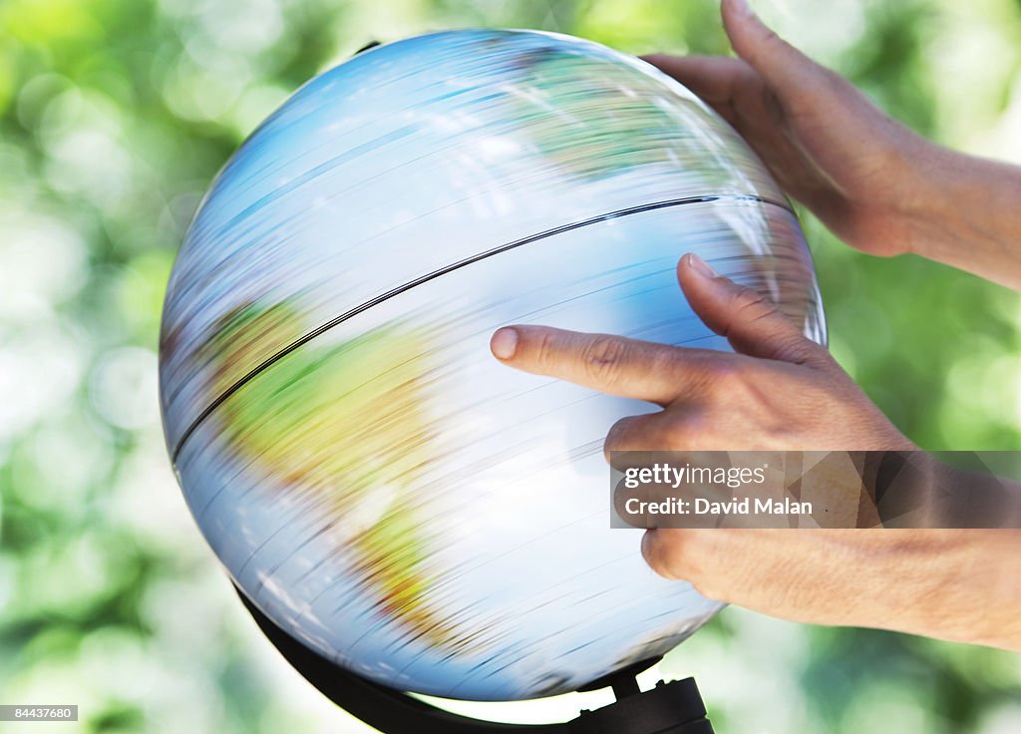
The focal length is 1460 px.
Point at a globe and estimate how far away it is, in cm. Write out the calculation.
Location: (410, 377)
Opposite edges: (348, 667), (557, 35)
Size in pixels = √((557 − 348)² + (667 − 35)²) = 666 px
Actual size ≈ 29.5 cm
Distance from the camera = focal length × actual size / size in pixels = 1460 × 29.5 / 666 = 64.7 cm
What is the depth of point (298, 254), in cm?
64.6
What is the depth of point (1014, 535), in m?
0.664
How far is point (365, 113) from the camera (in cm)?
66.7
